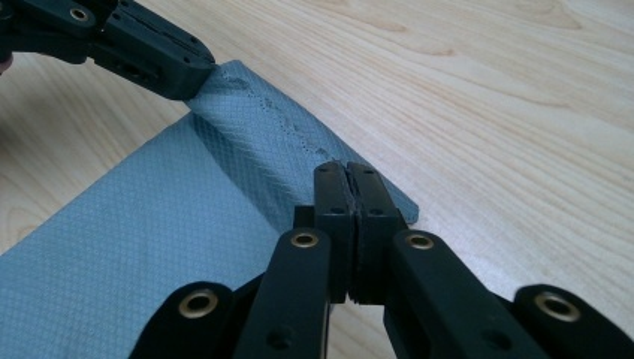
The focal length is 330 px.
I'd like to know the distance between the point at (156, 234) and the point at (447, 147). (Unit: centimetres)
14.2
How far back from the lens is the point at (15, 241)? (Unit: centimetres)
15.2
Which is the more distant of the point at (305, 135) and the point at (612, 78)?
point at (612, 78)
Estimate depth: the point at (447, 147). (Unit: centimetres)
15.7
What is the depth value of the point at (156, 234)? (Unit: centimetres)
14.5
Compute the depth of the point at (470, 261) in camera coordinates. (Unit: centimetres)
13.0
